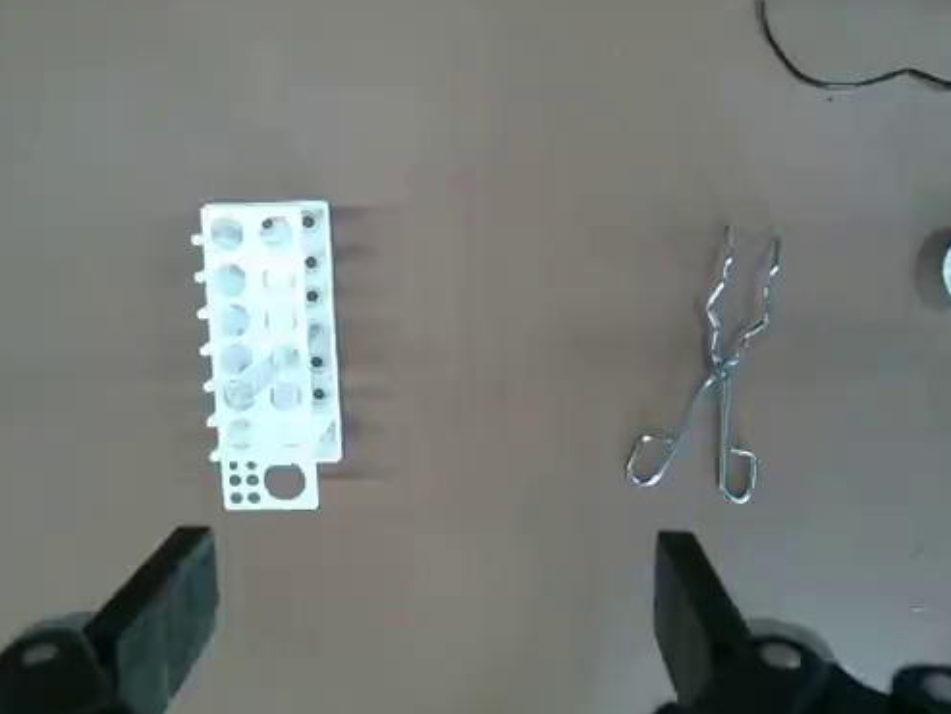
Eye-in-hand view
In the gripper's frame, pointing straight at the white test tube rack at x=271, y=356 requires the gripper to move down.
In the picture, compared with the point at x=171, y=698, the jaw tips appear higher.
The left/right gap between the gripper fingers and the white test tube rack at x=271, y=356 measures 0.147 m left.
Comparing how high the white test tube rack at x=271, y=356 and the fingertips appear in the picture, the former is higher.
